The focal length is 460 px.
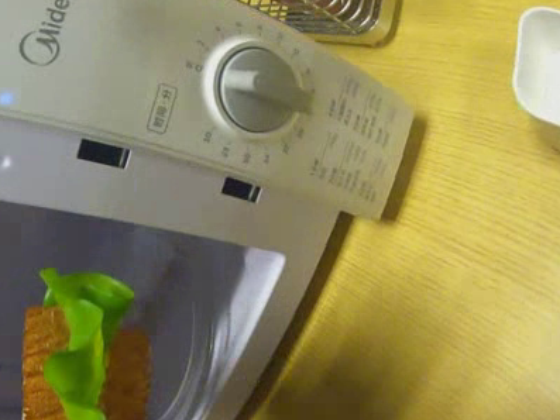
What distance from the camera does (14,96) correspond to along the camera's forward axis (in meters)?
0.120

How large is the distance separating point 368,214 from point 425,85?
119 mm

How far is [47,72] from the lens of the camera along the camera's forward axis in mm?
125

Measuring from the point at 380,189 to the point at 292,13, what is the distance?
16.5cm

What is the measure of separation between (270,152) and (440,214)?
0.434 ft

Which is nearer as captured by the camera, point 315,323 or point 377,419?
point 377,419

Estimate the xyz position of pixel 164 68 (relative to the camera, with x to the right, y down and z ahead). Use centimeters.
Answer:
(-3.6, -5.7, 15.1)

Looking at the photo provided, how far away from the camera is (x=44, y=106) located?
0.127 meters

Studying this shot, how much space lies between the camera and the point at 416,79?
294 millimetres

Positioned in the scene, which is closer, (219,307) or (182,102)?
(182,102)

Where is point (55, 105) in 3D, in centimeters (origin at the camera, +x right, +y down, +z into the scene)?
(-6.8, -4.1, 13.0)

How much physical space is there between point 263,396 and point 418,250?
0.555 feet

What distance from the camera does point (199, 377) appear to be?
11.72 inches

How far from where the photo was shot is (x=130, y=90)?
14.5cm

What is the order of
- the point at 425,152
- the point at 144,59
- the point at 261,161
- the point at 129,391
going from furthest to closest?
1. the point at 425,152
2. the point at 261,161
3. the point at 144,59
4. the point at 129,391

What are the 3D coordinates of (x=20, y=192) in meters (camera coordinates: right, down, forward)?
(-0.099, -0.010, 0.154)

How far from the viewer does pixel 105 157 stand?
0.174 metres

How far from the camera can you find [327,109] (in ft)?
0.676

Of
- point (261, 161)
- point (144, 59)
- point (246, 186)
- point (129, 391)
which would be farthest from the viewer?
point (246, 186)

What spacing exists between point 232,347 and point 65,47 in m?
0.232

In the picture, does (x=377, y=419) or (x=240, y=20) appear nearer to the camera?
(x=240, y=20)

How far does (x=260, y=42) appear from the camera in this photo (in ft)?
0.574

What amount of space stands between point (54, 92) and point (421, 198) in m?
0.222
